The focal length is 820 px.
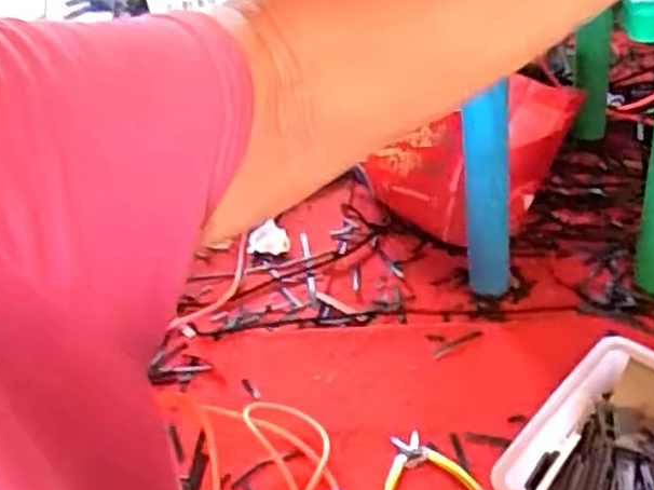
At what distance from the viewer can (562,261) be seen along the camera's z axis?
1.26m

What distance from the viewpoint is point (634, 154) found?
4.709 feet

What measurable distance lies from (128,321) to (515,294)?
0.95 metres

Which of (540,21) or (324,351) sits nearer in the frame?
(540,21)

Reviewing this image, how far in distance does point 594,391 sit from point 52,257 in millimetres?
885

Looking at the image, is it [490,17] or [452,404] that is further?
[452,404]

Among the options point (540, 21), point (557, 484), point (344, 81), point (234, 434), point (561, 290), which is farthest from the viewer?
point (561, 290)

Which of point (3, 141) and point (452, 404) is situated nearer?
point (3, 141)

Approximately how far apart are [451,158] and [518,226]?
14.2 centimetres

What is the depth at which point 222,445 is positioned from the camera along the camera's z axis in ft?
3.44

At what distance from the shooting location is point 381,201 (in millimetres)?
1342

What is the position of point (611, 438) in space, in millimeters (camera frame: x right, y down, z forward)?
(340, 232, 973)

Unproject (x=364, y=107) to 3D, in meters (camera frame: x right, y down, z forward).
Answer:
(0.015, -0.056, 0.329)

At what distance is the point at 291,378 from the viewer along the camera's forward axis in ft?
3.81

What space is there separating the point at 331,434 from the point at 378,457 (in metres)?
0.07

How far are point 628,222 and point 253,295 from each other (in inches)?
24.12

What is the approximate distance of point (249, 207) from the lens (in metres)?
0.35

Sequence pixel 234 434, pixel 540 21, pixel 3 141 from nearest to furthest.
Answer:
1. pixel 3 141
2. pixel 540 21
3. pixel 234 434

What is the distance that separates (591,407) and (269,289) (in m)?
0.54

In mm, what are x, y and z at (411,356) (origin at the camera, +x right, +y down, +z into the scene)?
(120, 157, 1154)

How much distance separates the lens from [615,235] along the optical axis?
1.29 metres

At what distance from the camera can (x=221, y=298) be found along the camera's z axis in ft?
4.40

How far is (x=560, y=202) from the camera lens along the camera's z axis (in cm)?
129.3
